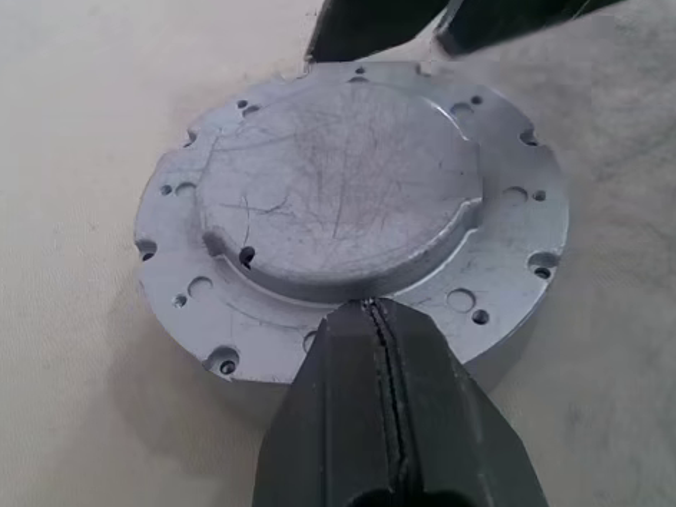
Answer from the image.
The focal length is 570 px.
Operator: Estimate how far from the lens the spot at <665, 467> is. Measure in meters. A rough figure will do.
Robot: I'd say 0.12 meters.
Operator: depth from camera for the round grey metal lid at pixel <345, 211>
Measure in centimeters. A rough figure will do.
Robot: The camera is 12 centimeters from the round grey metal lid at pixel <345, 211>.
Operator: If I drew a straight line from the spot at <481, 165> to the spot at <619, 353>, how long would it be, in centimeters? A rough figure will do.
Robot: It comes to 6 centimeters.
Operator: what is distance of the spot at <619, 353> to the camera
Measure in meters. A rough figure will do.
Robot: Looks like 0.13 meters.
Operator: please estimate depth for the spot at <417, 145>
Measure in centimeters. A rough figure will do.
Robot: The camera is 13 centimeters from the spot at <417, 145>.
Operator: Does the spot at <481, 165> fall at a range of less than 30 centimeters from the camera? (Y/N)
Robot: Y
